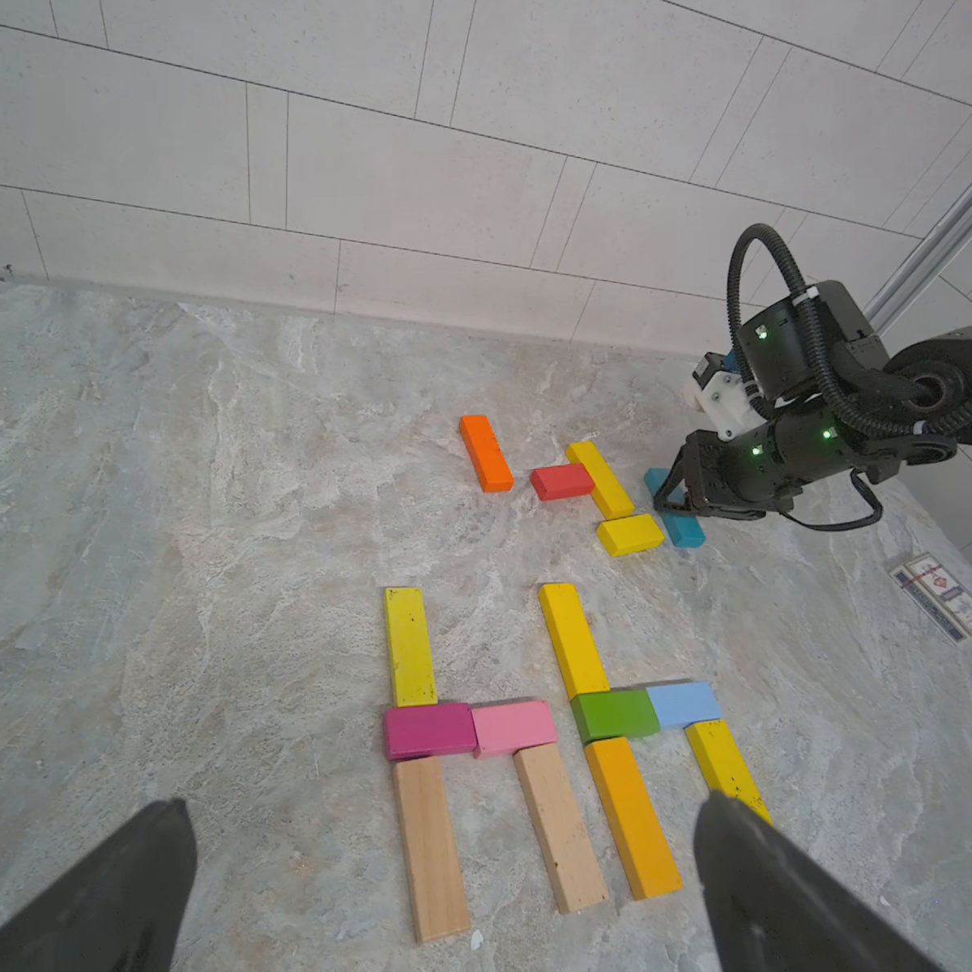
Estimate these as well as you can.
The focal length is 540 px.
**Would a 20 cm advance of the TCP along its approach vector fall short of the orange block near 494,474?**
Yes

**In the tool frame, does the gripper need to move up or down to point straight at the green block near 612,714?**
Down

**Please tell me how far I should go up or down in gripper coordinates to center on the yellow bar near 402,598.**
Down 15.6 cm

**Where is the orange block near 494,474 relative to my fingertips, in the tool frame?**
Right 4.4 cm, down 11.7 cm, forward 41.0 cm

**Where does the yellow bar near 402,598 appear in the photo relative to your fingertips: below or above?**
Above

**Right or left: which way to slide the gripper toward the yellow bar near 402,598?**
Left

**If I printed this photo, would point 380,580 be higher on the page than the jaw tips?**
Yes

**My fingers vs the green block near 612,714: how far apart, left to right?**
Right 12.1 cm

